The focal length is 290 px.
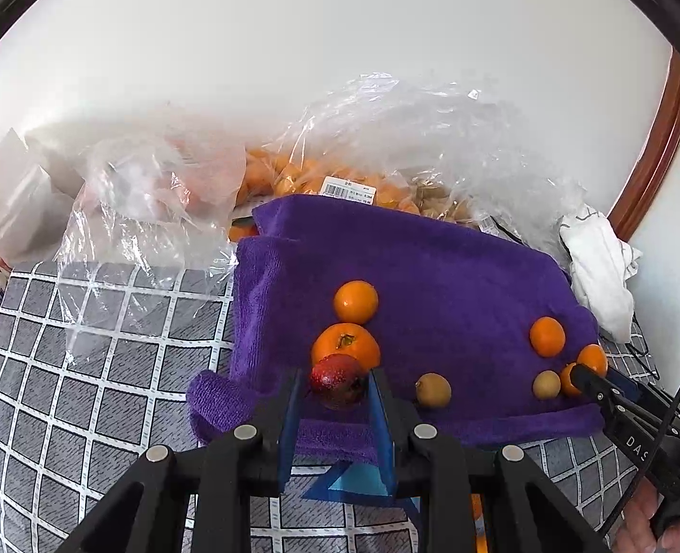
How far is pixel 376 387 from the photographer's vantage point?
3.94 inches

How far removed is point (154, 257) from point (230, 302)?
0.079 metres

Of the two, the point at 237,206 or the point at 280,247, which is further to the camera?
the point at 237,206

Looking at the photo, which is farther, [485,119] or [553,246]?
[553,246]

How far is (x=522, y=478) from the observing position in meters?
0.048

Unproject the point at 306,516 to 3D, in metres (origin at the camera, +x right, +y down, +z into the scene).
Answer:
(-0.018, 0.133, 0.123)

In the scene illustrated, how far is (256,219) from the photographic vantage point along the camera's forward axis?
0.261 metres

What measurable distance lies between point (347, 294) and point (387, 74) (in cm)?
24.2

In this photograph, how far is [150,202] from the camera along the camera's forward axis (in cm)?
21.1

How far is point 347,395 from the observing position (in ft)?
0.384

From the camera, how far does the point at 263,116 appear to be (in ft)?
1.077

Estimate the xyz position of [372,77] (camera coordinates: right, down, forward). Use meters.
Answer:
(0.035, -0.216, 0.264)

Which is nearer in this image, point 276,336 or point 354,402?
point 354,402

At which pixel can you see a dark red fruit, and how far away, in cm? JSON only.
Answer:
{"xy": [335, 380], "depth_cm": 11.8}

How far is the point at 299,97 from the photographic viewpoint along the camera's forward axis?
31.7 centimetres

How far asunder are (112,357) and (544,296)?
0.435 meters

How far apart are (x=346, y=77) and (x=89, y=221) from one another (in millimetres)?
322

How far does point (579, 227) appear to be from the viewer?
361 mm
